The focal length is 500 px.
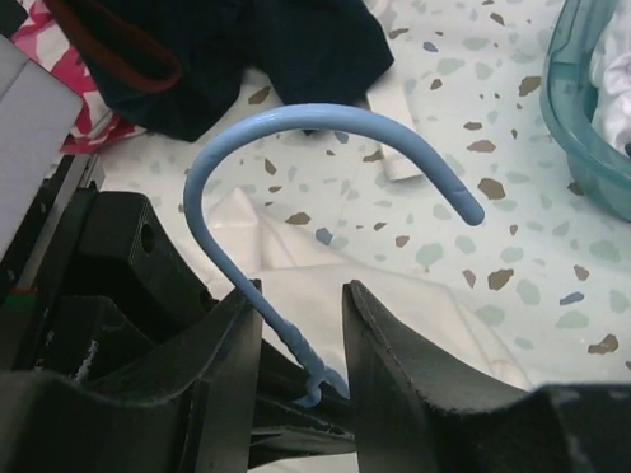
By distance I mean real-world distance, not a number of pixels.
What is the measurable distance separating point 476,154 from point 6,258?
1.141 feet

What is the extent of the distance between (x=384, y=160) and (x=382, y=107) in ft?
0.157

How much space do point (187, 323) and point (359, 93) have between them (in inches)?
12.17

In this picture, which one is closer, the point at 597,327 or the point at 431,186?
the point at 597,327

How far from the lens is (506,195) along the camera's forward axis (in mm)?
370

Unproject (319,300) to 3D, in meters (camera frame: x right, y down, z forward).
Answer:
(0.003, 0.041, 0.318)

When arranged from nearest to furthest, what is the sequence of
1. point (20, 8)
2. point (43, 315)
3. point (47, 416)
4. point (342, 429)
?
1. point (47, 416)
2. point (20, 8)
3. point (43, 315)
4. point (342, 429)

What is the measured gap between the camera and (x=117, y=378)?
76 mm

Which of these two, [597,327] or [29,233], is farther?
[597,327]

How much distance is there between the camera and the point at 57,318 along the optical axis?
0.329ft

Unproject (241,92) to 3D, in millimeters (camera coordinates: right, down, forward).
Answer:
(-69, -133, 458)

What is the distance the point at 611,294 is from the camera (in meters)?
0.328

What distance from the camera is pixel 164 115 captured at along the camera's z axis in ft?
1.361

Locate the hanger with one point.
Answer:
[319, 113]

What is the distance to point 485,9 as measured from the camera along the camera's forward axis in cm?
44.9

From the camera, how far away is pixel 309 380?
0.155 m

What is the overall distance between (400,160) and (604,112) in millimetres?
134

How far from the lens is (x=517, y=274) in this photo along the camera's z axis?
345 mm
